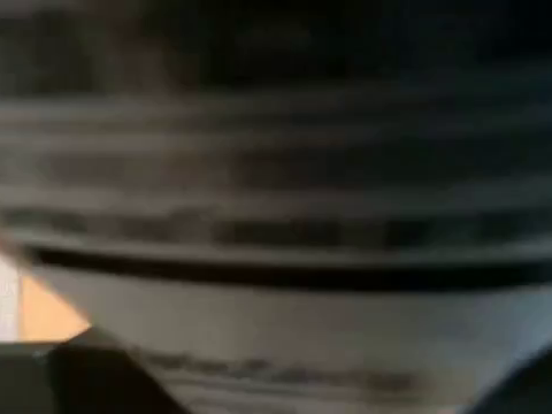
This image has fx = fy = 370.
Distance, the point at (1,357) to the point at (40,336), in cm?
35.0 centimeters
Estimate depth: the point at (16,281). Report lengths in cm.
36.0 centimeters
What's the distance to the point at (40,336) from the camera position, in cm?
31.9 centimeters
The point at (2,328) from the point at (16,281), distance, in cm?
5.1 centimeters
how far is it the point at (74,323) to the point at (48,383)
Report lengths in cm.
34.1 centimeters
